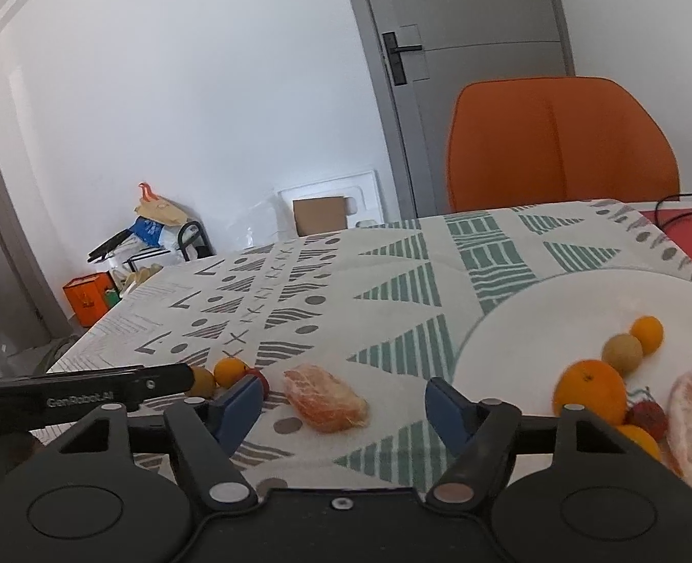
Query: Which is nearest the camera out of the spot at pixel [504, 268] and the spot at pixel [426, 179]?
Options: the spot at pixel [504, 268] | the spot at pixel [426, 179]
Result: the spot at pixel [504, 268]
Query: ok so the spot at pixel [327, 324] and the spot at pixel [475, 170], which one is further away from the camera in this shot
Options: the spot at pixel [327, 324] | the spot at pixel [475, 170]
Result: the spot at pixel [475, 170]
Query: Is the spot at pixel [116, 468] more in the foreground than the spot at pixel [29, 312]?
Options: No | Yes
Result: Yes
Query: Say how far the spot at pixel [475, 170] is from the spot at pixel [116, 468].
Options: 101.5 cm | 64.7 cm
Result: 64.7 cm
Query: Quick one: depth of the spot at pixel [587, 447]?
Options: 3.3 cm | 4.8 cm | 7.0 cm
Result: 7.0 cm
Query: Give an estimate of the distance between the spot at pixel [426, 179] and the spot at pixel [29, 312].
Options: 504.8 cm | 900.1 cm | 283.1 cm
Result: 283.1 cm
